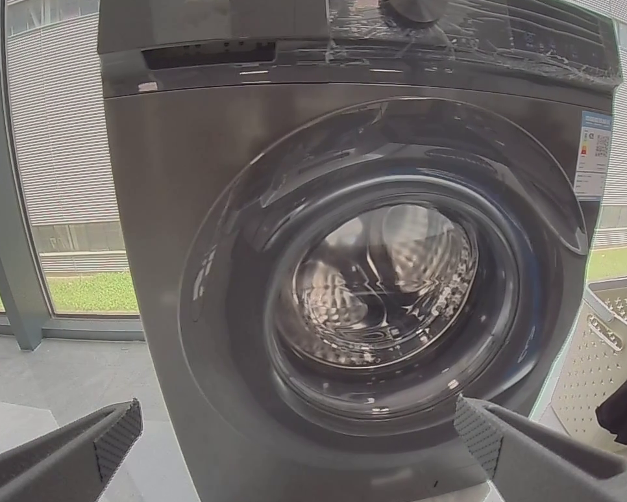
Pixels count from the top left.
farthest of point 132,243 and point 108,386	point 108,386
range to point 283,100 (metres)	0.275
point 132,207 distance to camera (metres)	0.298
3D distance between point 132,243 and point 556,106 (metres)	0.471
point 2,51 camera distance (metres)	0.677
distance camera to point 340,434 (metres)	0.408
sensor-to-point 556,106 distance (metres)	0.301
